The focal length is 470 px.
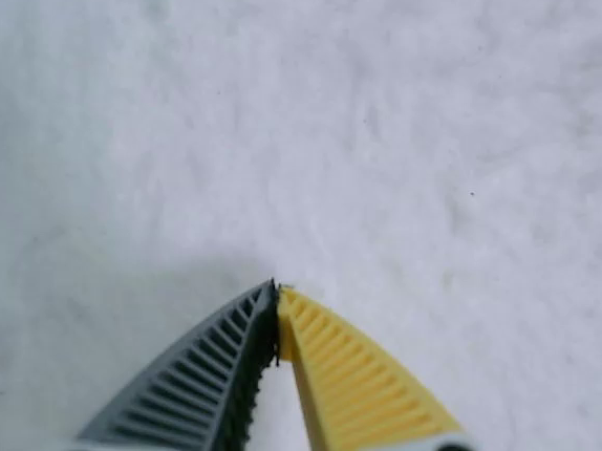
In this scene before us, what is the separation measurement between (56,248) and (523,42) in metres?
0.161

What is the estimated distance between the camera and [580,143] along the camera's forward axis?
145mm

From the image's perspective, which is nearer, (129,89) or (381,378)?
(381,378)

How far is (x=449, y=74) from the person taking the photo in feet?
0.492

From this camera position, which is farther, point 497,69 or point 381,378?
point 497,69

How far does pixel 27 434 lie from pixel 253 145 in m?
0.109

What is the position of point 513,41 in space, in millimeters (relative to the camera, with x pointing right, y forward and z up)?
(68, 150, 59)

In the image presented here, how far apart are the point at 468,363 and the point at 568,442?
3.5 centimetres

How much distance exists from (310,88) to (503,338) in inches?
3.80

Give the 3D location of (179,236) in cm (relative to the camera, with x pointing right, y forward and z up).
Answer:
(-3.7, 14.7, -0.3)

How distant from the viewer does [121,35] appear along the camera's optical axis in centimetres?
15.7

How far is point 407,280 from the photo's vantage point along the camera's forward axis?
143 mm

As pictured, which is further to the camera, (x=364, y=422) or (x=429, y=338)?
(x=429, y=338)

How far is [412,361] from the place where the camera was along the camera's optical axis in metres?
0.140

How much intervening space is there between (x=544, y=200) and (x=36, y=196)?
158mm

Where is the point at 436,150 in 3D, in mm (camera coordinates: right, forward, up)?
(43, 147, 23)

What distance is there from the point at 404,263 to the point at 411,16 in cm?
8.0

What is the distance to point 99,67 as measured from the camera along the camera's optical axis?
156 mm

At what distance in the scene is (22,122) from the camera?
15.4cm

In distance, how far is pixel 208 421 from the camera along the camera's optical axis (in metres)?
0.083

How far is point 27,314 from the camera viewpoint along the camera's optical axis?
14.6 cm
